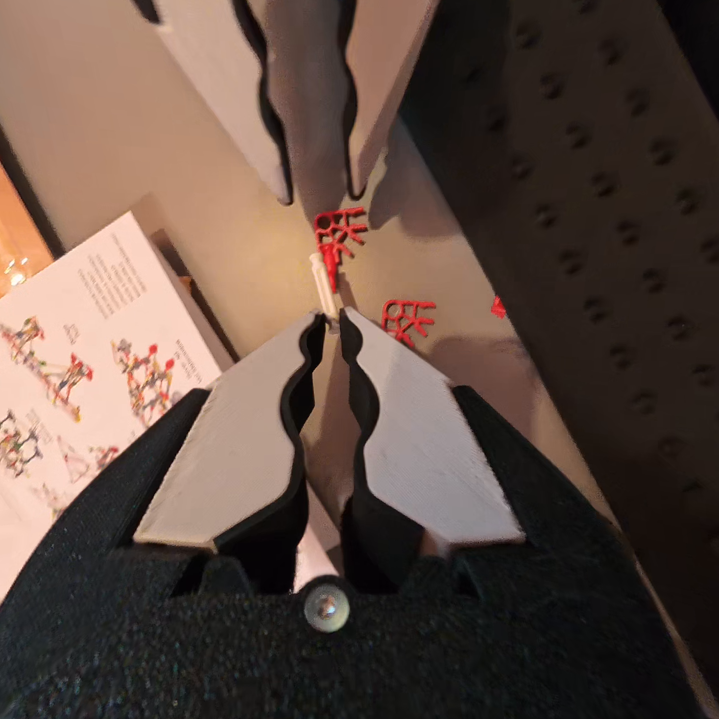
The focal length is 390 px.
farther item, the spot at pixel <683, 654> vs the spot at pixel <599, 197>	spot at pixel <683, 654>
farther target (the spot at pixel <573, 521>, the spot at pixel <130, 157>)	spot at pixel <130, 157>
measured distance the spot at pixel <683, 654> to the spot at pixel <130, 157> (inches)	14
range to the spot at pixel <714, 441> (inches)	7
depth reading for the spot at pixel <568, 122> (inches)	6
distance from camera to the spot at pixel <180, 456> (inches)	3
the spot at pixel <568, 122>–the spot at pixel <573, 521> distance (inches)	6
